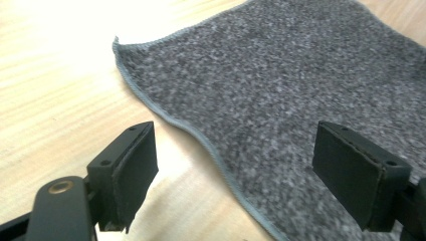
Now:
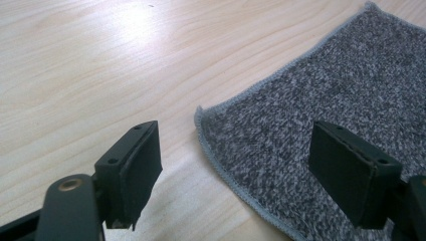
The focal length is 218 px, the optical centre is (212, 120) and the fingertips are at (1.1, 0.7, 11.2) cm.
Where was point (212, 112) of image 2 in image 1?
[133, 47]
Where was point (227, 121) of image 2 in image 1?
[149, 55]
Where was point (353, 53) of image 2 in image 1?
[275, 10]
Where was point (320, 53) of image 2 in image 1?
[244, 8]
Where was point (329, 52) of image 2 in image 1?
[253, 8]
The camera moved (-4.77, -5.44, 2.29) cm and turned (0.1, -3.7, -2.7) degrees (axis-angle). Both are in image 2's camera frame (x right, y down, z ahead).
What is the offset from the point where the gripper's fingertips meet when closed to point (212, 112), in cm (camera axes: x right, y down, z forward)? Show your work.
In image 1: (133, 47)
Lens distortion: small
With the camera's turn undone = (133, 47) rotated by (-0.1, 3.7, 2.7) degrees = (152, 46)
Shift in y = 46 - 112 = -66 px
Pixels from centre = 46 - 120 = -74 px
Depth = (focal length · move down - pixels from centre · move ahead) / shift = (218 · (-5.44) - (-74) · 2.29) / (-66) = (-1185.92 - (-169.46)) / (-66) = -1016.46 / (-66) = 15.4 cm
Right of the camera = (x - centre x) · depth / focal length = (212 - 212) · 15.4 / 218 = 0.0 cm
Down from the camera = (y - centre y) · depth / focal length = (112 - 120) · 15.4 / 218 = -0.6 cm
From the fingertips = (right, down, depth) - fingertips = (0.0, -0.6, 15.4) - (1.1, 0.7, 11.2) = (-1.1, -1.3, 4.2) cm
Between the fingers? no
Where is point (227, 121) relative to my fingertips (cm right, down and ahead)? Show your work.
In image 1: (149, 55)
Lens distortion: small
With the camera's turn undone = (149, 55) rotated by (-0.1, 3.7, 2.7) degrees = (167, 54)
Shift in y = 54 - 121 = -67 px
Pixels from centre = 54 - 120 = -66 px
Depth = (focal length · move down - pixels from centre · move ahead) / shift = (218 · (-5.44) - (-66) · 2.29) / (-67) = (-1185.92 - (-151.14)) / (-67) = -1034.78 / (-67) = 15.4 cm
Right of the camera = (x - centre x) · depth / focal length = (227 - 212) · 15.4 / 218 = 1.1 cm
Down from the camera = (y - centre y) · depth / focal length = (121 - 120) · 15.4 / 218 = 0.1 cm
From the fingertips = (right, down, depth) - fingertips = (1.1, 0.1, 15.4) - (1.1, 0.7, 11.2) = (0.0, -0.6, 4.2) cm
Between the fingers? no
